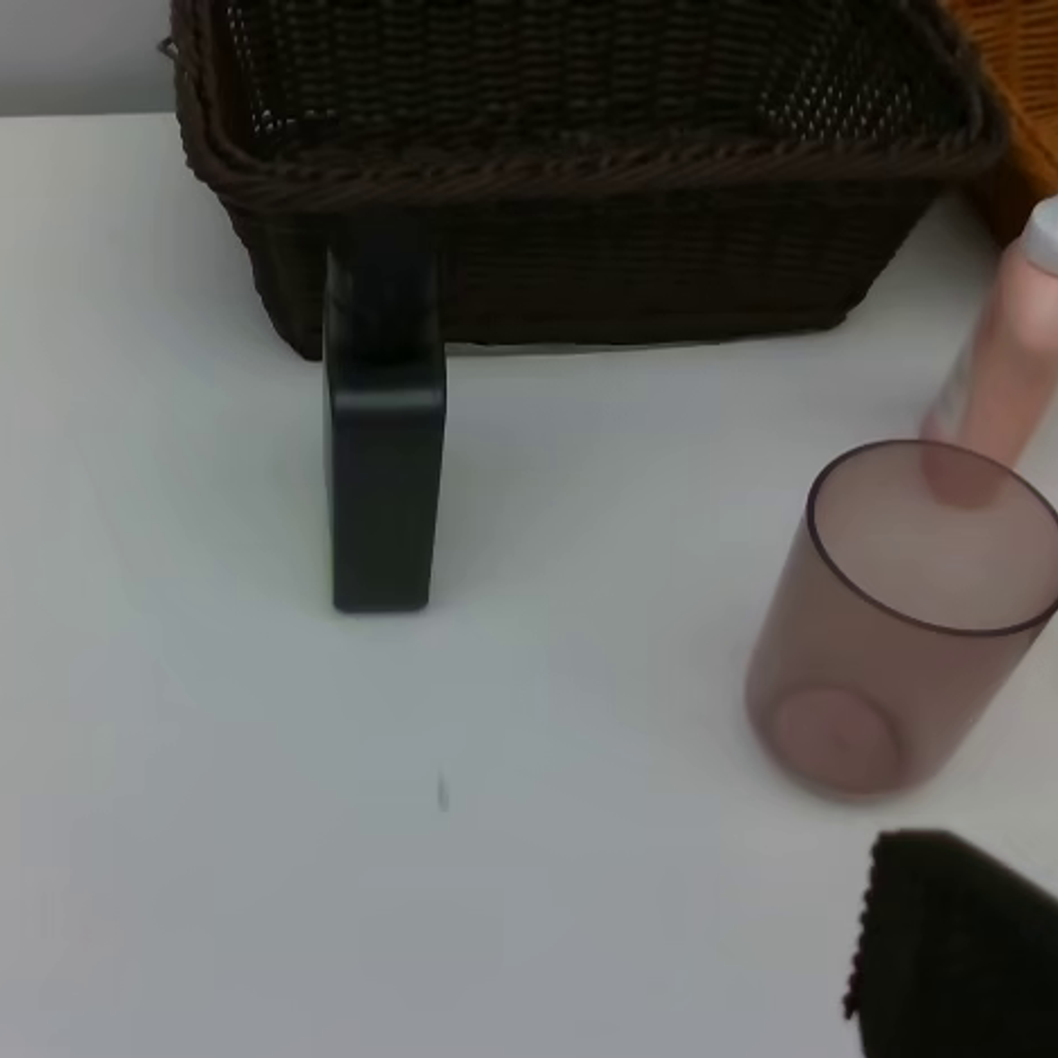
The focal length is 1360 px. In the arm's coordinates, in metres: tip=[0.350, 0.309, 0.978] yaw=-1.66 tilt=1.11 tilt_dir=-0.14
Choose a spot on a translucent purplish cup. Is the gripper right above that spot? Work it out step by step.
Translucent purplish cup: at (912, 621)
Spot straight below the gripper: below the image
Error right in the image ≈ 0.152 m
Error up in the image ≈ 0.154 m
Image right, in the arm's axes = (cos(yaw), sin(yaw)) = (cos(-1.66), sin(-1.66)) = (-0.089, -0.996)
Image up, in the arm's axes = (-sin(yaw), cos(yaw)) = (0.996, -0.089)
Move = error right × image right + error up × image up = 0.152 × (-0.089, -0.996) + 0.154 × (0.996, -0.089) = (0.140, -0.165) m
New position = tip + move = (0.350, 0.309) + (0.140, -0.165) = (0.490, 0.144) m
Distance to move = √(0.140² + (-0.165)²) = 0.216 m
Lined up (within 0.02 m)? 0.216 ≥ 0.02, so no
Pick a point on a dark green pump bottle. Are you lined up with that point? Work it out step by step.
Dark green pump bottle: at (386, 465)
Spot straight below the gripper: below the image
Error right in the image ≈ 0.021 m
Error up in the image ≈ 0.222 m
Image right, in the arm's axes = (cos(yaw), sin(yaw)) = (cos(-1.66), sin(-1.66)) = (-0.089, -0.996)
Image up, in the arm's axes = (-sin(yaw), cos(yaw)) = (0.996, -0.089)
Move = error right × image right + error up × image up = 0.021 × (-0.089, -0.996) + 0.222 × (0.996, -0.089) = (0.219, -0.041) m
New position = tip + move = (0.350, 0.309) + (0.219, -0.041) = (0.569, 0.268) m
Distance to move = √(0.219² + (-0.041)²) = 0.223 m
Lined up (within 0.02 m)? 0.223 ≥ 0.02, so no
